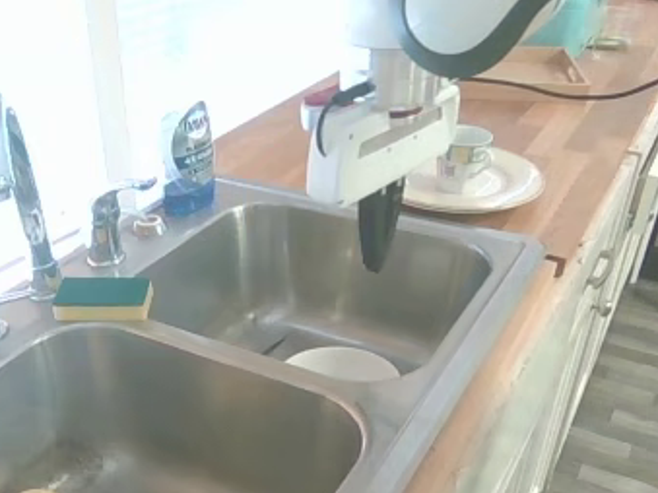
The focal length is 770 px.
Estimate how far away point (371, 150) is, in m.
0.677
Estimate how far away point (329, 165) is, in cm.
64.8
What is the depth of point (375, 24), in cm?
63.0
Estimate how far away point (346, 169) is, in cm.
65.3
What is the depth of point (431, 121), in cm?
73.8
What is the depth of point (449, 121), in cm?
75.5
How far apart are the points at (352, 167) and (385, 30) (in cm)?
11.3
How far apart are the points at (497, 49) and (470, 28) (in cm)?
2.6
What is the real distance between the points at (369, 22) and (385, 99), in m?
0.064
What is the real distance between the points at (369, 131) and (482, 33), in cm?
15.9
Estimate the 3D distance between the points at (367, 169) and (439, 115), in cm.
12.5
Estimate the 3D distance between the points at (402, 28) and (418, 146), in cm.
20.5
